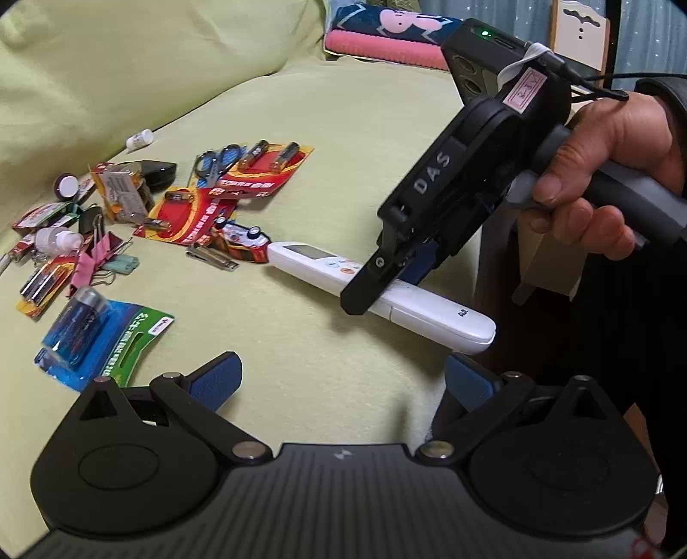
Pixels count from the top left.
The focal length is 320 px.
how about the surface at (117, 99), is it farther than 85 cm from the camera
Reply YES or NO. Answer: NO
